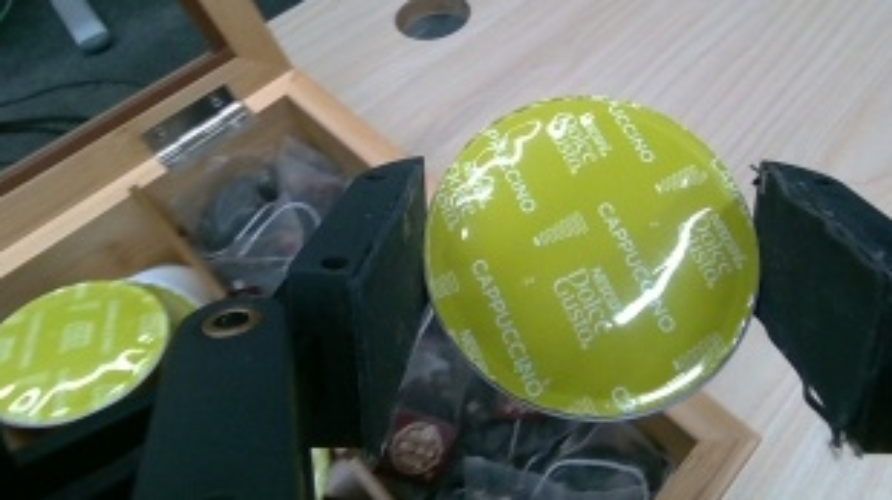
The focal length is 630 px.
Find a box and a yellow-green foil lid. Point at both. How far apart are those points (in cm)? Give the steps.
Box: at (62, 223), depth ~ 23.1 cm
Yellow-green foil lid: at (593, 241), depth ~ 8.5 cm
Offset in the image plane ~ 18.5 cm
Depth offset = 23.1 - 8.5 = 14.6 cm
Distance = sqrt(offset in the image plane**2 + depth offset**2) = sqrt(18.5**2 + 14.6**2) = 23.6 cm
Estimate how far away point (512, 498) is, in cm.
18.8
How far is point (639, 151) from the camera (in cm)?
9.2
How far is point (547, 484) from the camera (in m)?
0.19
